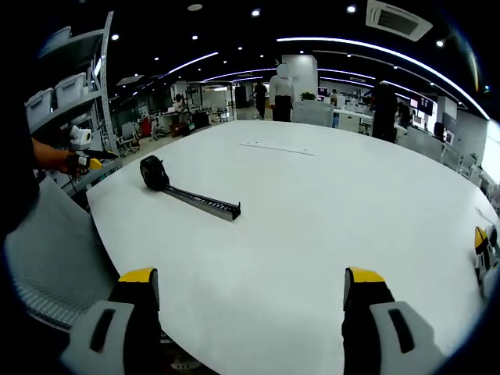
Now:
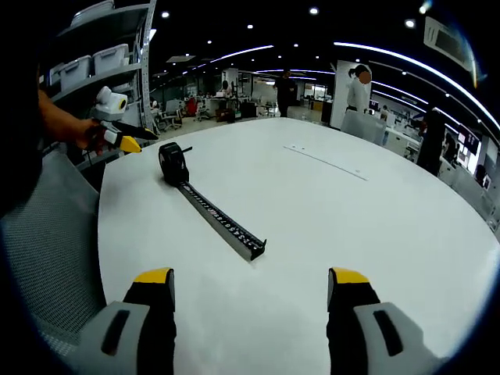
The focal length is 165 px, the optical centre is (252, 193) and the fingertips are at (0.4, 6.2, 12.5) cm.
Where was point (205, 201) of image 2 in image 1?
[191, 196]
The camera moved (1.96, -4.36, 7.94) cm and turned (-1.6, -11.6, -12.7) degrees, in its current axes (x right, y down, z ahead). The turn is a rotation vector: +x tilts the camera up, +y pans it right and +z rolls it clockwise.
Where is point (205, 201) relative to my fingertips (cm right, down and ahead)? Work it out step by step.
Same point in image 1: (191, 196)
Lens distortion: too large to triangulate
Depth by eye ≈ 28.0 cm
Right of the camera ≈ -8.1 cm
Down from the camera ≈ 1.5 cm
Offset = (right, down, depth) - fingertips = (-8.1, 1.5, 28.0) - (0.4, 6.2, 12.5) = (-8.5, -4.7, 15.5) cm
Between the fingers? no
